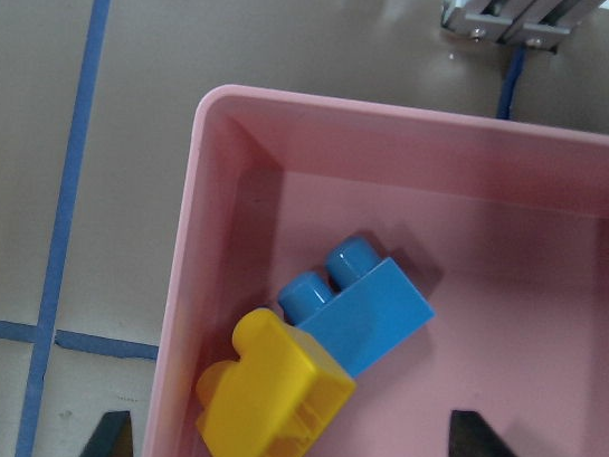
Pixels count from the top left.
To get the tool pointing straight at the blue block @ [359, 322], which way do I go and by how much?
a. 0.04 m right, 0.00 m up b. 0.04 m left, 0.00 m up
=> a
how much distance between gripper fingers and the yellow block @ [269, 402]
a. 0.11 m b. 0.06 m
=> b
would 0.06 m of forward travel leave the gripper short of the blue block @ [359, 322]
a. No b. Yes
=> b
